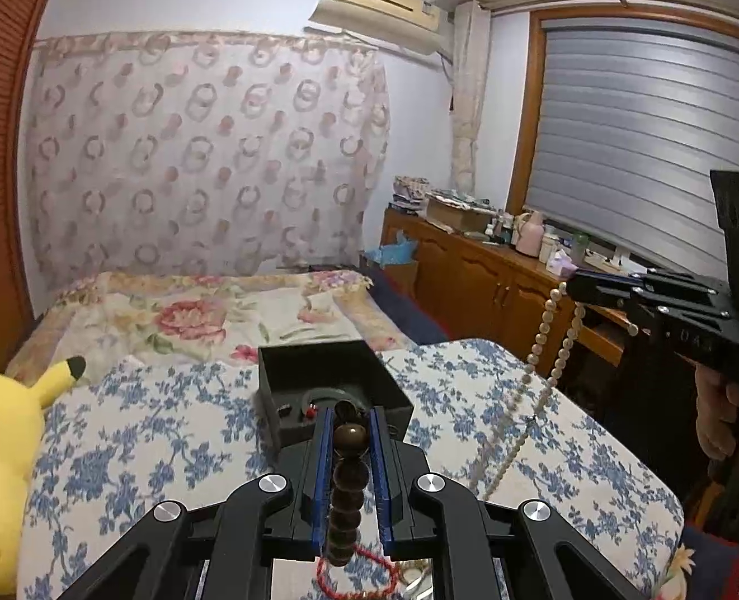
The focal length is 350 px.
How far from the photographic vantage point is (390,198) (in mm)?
2419

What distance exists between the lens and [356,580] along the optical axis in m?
0.190

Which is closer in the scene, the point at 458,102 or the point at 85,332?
the point at 85,332

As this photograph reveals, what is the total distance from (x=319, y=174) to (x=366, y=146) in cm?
37.4

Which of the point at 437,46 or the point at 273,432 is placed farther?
the point at 437,46

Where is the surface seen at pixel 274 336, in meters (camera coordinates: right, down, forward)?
(-0.296, 0.113, 1.040)

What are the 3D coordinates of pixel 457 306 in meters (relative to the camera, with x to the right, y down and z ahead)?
(0.484, 0.029, 1.844)

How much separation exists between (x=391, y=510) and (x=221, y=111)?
2.132 m

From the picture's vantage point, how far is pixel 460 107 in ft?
6.663

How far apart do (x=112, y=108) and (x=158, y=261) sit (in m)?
1.008

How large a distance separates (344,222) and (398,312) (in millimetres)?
1145

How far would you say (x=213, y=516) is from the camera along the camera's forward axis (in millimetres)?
63

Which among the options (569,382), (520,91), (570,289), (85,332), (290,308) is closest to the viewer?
(570,289)

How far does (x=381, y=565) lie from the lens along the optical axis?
20.5 centimetres

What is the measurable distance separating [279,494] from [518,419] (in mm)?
411

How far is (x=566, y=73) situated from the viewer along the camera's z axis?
1489mm

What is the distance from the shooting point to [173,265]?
1854mm

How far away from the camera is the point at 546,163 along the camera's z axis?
5.803 feet

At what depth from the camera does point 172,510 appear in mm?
58

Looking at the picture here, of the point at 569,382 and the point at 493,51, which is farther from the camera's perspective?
the point at 493,51

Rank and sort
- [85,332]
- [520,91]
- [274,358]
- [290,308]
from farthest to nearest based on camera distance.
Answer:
[520,91]
[290,308]
[85,332]
[274,358]

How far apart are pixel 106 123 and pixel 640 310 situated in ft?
7.317

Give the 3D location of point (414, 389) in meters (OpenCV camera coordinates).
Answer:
(0.059, 0.114, 0.430)
